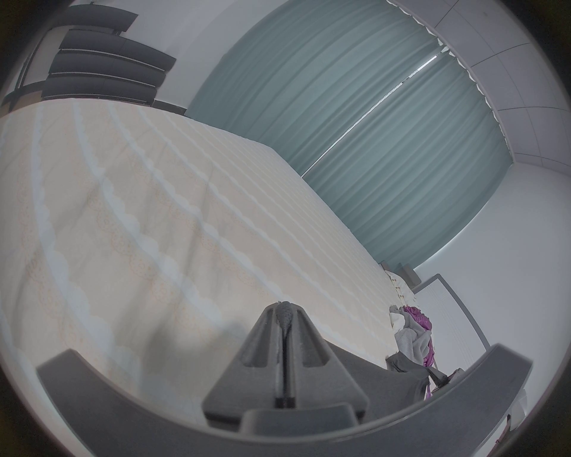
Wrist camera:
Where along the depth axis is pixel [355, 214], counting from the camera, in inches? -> 58.9 in
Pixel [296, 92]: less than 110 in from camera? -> yes
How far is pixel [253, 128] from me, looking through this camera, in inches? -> 56.4 in
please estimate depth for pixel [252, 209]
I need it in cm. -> 29.2 cm
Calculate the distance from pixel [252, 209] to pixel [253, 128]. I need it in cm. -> 155.4 cm
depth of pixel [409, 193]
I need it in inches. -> 50.7 in
